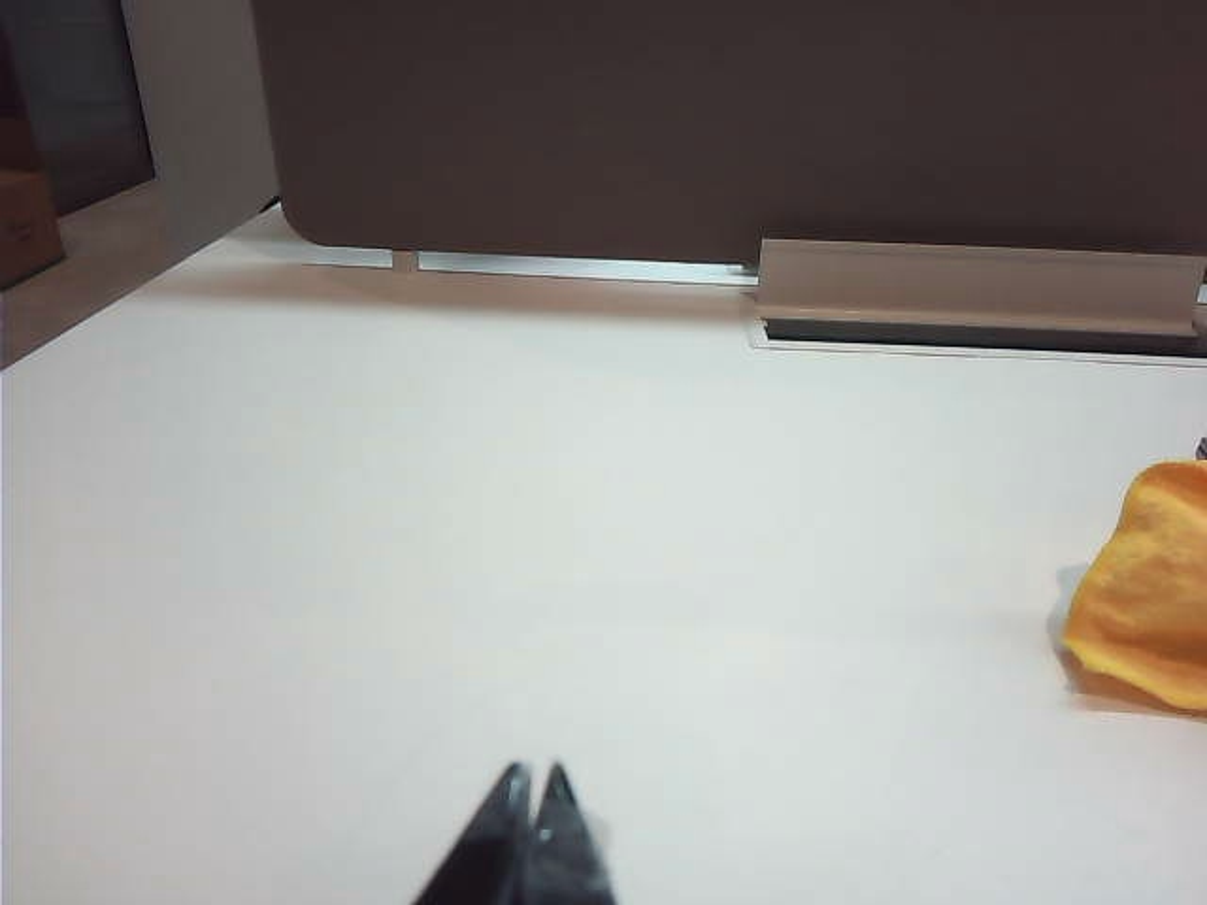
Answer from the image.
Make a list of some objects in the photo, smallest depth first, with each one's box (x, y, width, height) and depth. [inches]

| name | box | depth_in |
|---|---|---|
| orange cloth | [1064, 462, 143, 249] | 13.8 |
| cardboard box | [0, 170, 64, 118] | 110.5 |

